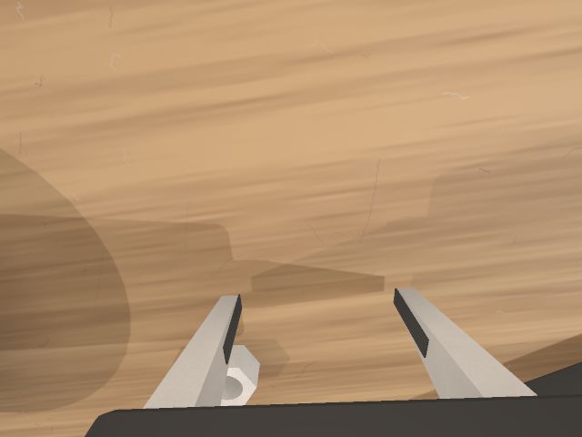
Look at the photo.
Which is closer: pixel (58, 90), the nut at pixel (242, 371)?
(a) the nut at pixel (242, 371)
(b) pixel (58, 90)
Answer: b
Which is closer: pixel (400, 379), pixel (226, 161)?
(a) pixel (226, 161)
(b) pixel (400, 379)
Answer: a
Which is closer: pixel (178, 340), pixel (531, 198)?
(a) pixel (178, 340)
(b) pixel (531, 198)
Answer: b
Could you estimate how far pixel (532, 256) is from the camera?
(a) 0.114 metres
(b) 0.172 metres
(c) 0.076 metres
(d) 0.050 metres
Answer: a
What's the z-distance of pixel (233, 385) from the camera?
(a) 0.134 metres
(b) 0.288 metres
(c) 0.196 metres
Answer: a
